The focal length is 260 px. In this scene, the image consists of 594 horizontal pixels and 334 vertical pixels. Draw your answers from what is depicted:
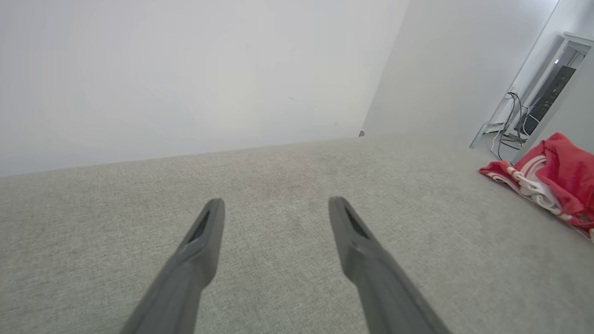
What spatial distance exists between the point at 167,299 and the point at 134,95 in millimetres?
402

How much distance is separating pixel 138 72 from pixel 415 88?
2.783 feet

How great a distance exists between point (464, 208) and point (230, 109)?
1.279 feet

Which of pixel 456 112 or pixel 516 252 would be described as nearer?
pixel 516 252

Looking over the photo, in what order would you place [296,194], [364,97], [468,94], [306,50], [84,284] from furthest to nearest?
[468,94] > [364,97] > [306,50] > [296,194] > [84,284]

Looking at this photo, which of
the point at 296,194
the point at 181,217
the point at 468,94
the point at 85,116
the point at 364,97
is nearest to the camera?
the point at 181,217

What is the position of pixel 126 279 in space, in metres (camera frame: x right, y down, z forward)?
(-0.107, 0.071, 0.156)

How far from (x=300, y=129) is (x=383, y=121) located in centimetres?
42.8

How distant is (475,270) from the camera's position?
23.1cm

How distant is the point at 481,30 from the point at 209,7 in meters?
0.977

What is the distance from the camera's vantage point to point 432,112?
42.14 inches

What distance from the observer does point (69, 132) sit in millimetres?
346

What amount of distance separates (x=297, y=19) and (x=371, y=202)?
0.365 m

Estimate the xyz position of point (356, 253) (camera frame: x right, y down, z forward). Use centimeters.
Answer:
(1.7, 2.5, 7.7)

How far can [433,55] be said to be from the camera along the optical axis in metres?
0.860

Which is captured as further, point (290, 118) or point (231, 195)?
point (290, 118)

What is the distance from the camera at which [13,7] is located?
0.252m

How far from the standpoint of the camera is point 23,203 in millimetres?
193

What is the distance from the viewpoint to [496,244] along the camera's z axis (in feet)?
0.879

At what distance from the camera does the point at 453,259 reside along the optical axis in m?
0.235

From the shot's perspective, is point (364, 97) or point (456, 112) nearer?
point (364, 97)

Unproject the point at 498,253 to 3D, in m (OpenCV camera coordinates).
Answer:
(0.191, 0.083, 0.258)

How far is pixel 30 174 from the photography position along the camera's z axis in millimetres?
225
